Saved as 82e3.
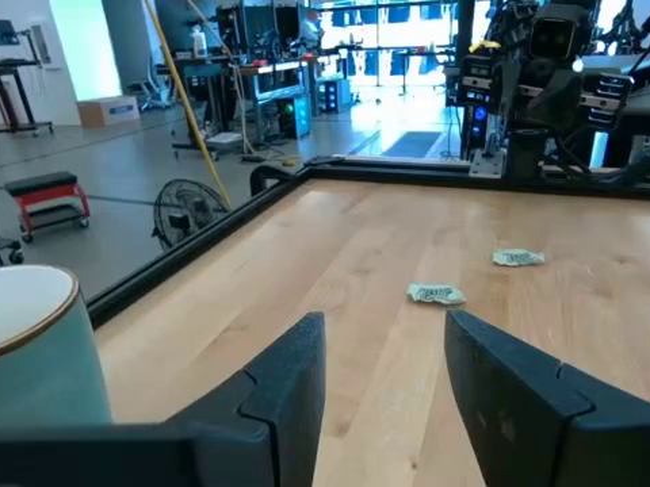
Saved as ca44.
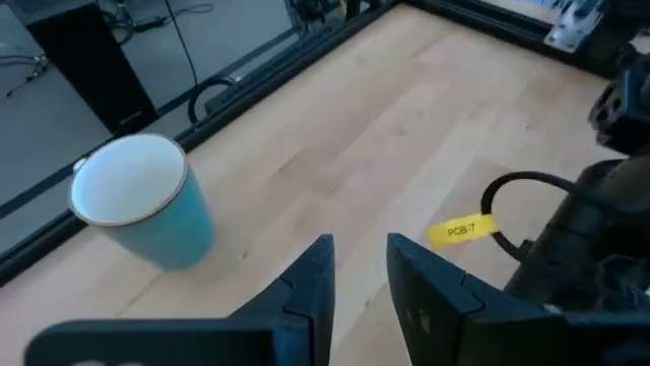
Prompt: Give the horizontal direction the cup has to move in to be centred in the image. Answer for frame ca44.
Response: right

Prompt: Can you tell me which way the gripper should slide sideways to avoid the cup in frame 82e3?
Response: right

